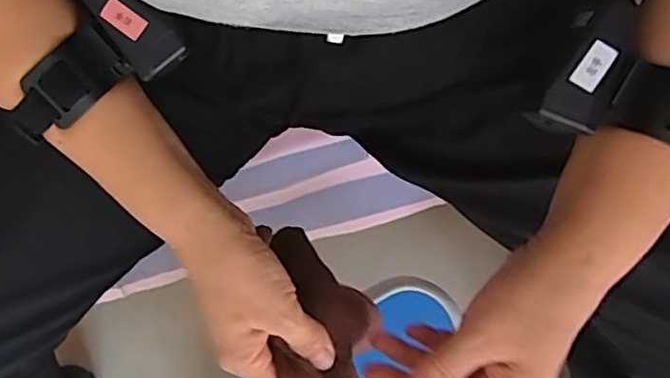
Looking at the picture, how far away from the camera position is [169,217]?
0.315 m

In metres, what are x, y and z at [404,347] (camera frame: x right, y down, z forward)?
(0.037, 0.092, 0.390)

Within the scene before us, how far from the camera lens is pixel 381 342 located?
1.295 ft

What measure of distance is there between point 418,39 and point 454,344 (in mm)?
163

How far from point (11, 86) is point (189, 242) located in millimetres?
124

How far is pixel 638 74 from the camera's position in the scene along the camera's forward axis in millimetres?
346

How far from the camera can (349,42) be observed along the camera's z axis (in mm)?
328

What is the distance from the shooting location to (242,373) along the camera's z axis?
344mm

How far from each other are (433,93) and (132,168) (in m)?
0.194

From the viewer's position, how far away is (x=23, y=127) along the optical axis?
30.6cm

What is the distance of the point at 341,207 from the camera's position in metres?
0.762

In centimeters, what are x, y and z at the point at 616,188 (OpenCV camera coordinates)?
(13.4, -0.2, 34.3)

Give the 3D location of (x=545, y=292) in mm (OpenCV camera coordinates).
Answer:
(99, 49, 339)

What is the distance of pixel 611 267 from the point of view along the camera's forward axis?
345 millimetres

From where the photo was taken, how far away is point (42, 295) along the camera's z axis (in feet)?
1.267

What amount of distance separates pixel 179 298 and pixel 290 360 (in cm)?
59.6
